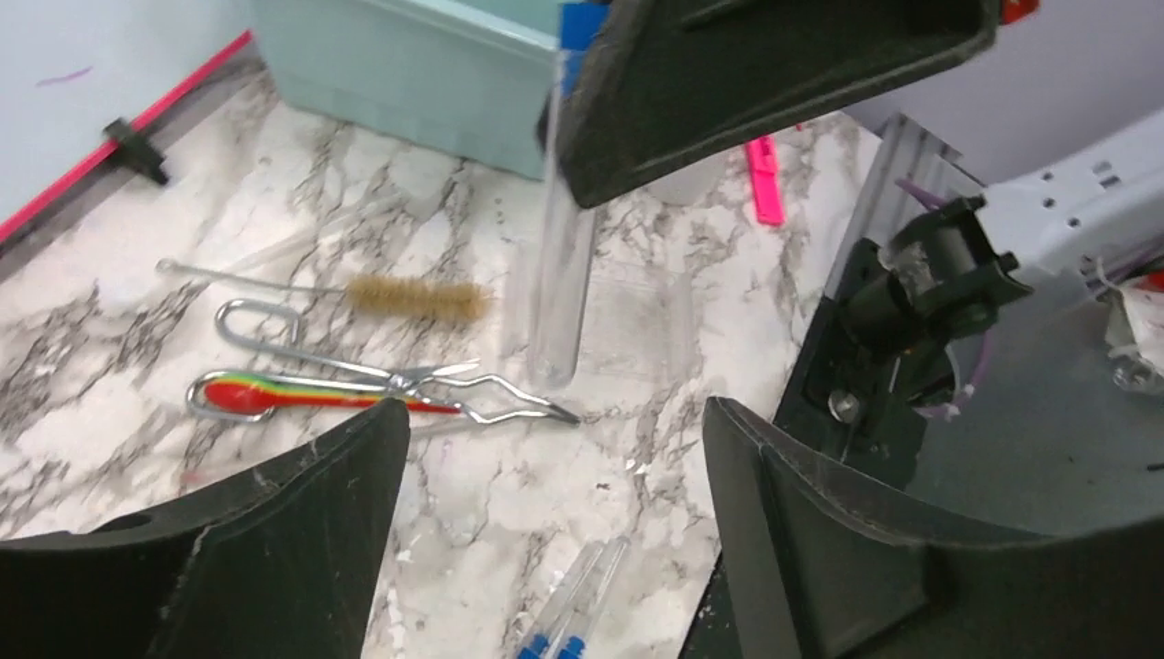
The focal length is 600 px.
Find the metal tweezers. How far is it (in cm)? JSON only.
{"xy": [398, 383], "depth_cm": 37.6}
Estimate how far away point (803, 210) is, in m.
0.57
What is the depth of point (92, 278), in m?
0.35
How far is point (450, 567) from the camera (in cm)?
34.9
